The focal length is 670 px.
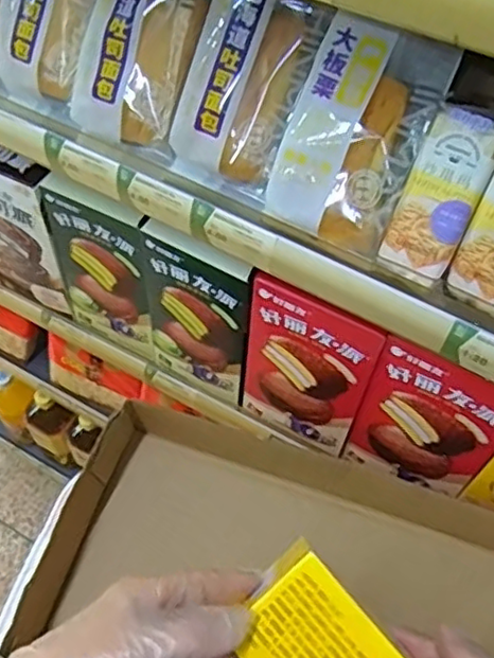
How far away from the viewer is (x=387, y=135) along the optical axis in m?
0.45

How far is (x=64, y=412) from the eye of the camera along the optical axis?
109.7cm

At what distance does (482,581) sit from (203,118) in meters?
0.45

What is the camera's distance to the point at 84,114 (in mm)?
520

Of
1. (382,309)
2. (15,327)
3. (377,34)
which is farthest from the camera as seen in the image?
(15,327)

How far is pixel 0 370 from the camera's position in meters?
1.09

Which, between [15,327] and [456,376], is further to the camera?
[15,327]

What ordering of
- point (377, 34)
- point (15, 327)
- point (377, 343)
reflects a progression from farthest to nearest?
point (15, 327), point (377, 343), point (377, 34)

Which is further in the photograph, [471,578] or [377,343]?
[471,578]

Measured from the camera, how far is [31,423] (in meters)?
1.13

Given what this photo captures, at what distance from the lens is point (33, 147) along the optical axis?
22.14 inches

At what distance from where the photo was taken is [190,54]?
0.48 m

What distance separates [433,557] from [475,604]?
0.05 m

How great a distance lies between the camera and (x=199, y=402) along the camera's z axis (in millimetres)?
762

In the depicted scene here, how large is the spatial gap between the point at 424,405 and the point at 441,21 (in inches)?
12.36

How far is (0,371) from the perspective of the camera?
1.10 metres

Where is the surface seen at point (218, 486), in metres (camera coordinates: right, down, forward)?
(-0.028, 0.154, 0.658)

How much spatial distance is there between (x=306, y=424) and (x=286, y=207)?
290 millimetres

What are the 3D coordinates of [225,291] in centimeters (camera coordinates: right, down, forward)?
(-1.9, -3.3, 58.5)

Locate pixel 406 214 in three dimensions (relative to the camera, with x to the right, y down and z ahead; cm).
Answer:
(10.5, -7.6, 44.3)

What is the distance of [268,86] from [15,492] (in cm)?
113.3

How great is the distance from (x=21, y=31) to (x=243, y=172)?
216mm

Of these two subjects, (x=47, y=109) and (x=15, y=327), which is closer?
(x=47, y=109)
